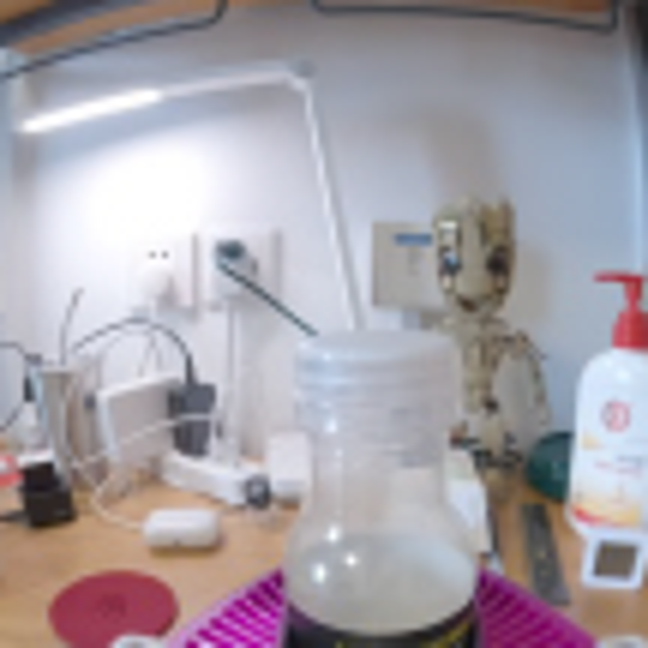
Locate the white pump bottle and estimate the distance from the camera (m). -> 621,453, 0.31 meters
please estimate depth for the red round coaster
Roughly is fine. Answer in a sentence. -> The depth is 0.27 meters.
